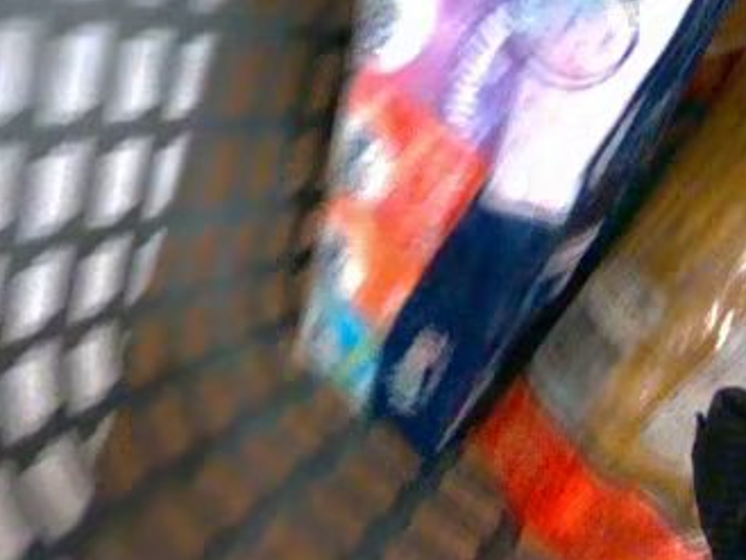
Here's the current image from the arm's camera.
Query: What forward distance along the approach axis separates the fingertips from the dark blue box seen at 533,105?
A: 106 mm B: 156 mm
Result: A
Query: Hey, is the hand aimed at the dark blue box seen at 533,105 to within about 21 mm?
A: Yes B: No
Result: B
